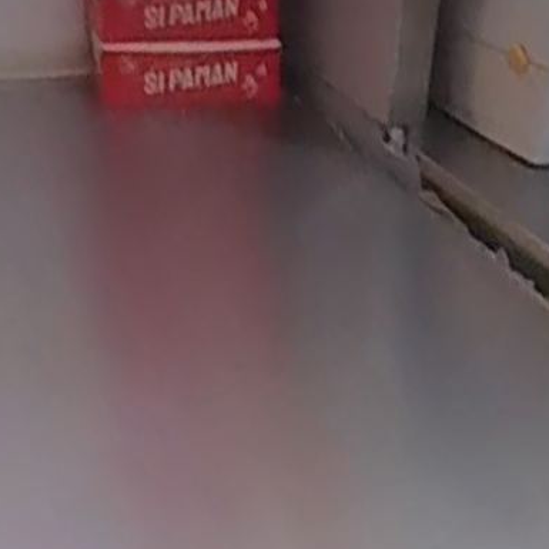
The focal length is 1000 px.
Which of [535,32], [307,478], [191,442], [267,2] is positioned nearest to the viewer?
[535,32]

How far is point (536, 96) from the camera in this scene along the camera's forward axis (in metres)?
0.769

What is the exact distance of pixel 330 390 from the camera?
1.110 meters

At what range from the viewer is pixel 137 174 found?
43.33 inches

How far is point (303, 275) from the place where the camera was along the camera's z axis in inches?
44.33

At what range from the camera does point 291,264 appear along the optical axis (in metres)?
1.136

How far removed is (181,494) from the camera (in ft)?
4.063

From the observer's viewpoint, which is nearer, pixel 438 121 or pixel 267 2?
pixel 438 121

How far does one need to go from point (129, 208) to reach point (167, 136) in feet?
0.472

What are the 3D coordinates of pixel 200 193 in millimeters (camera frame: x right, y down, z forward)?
(-83, -91, 1127)

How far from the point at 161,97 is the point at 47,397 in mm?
496

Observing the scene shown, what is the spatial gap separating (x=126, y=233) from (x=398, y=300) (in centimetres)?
35.3

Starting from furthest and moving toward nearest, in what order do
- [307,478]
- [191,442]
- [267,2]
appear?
[191,442] → [307,478] → [267,2]

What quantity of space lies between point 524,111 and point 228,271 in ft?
1.635

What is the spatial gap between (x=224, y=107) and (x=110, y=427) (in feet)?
1.630

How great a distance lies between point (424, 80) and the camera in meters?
0.825

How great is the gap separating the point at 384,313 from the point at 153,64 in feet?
1.096

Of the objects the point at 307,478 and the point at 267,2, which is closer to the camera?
the point at 267,2

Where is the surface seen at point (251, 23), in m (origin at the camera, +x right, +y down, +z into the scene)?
(-0.021, -0.227, 0.913)

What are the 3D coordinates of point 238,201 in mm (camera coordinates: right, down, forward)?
(-40, -81, 1123)

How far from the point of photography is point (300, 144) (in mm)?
1015

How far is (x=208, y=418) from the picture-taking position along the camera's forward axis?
1.267 meters

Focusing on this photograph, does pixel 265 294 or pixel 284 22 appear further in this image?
pixel 265 294
